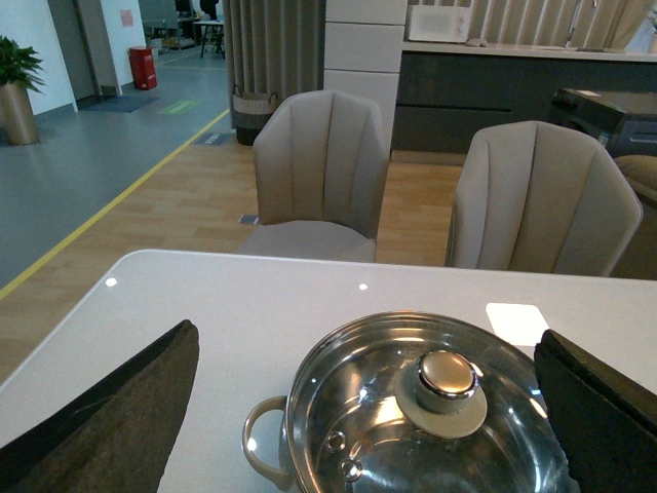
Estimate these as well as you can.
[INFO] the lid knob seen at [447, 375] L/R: right
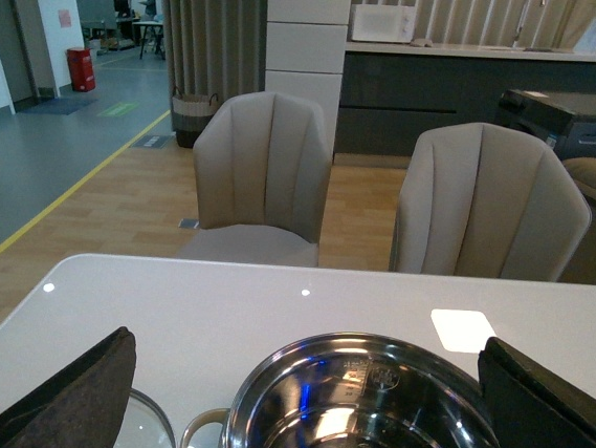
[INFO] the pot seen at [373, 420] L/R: right
